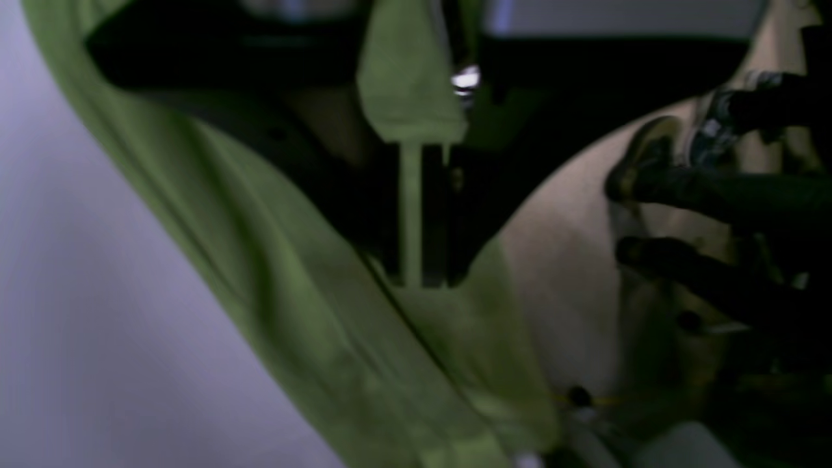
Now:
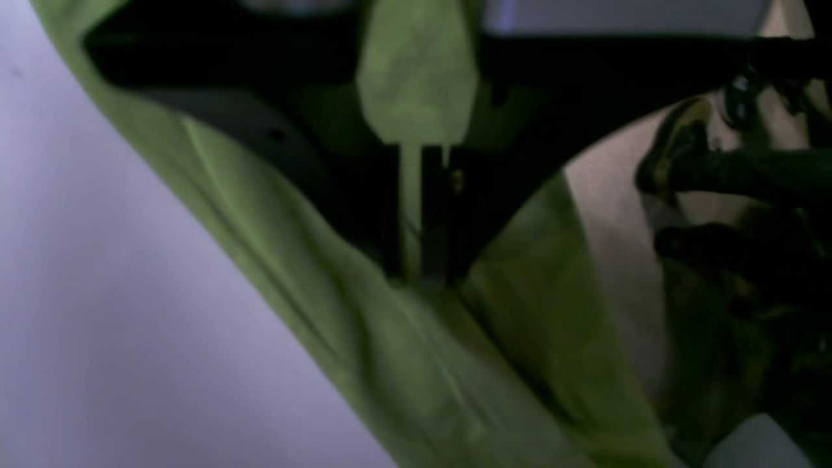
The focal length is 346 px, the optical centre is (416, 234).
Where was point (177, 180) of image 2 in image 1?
[90, 110]
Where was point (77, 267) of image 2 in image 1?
out of view
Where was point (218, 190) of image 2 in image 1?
[128, 124]
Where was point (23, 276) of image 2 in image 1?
out of view
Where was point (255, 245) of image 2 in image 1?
[162, 183]
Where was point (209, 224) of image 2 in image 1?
[117, 157]
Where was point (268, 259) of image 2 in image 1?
[174, 198]
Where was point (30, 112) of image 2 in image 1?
out of view
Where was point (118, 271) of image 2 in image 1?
[33, 193]
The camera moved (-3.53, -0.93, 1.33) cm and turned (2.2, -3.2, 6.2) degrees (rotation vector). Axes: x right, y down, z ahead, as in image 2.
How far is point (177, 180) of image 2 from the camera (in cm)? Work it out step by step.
Match in image 1: (90, 110)
Lens distortion: small
With the camera's turn undone = (90, 110) rotated by (-2.2, 3.2, -6.2) degrees = (118, 163)
Disparity in x = 118 − 177 = -59 px
Pixels from centre = 118 − 416 = -298 px
Depth = (focal length × move right − pixels from centre × move ahead) ÷ disparity = (346 × (-3.53) − (-298) × 1.33) ÷ (-59) = (-1221.38 − (-396.34)) ÷ (-59) = -825.04 ÷ (-59) = 14.0 cm
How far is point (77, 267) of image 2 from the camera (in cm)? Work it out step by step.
Match in image 1: out of view, so can't triangulate
Estimated depth ≈ 13.7 cm
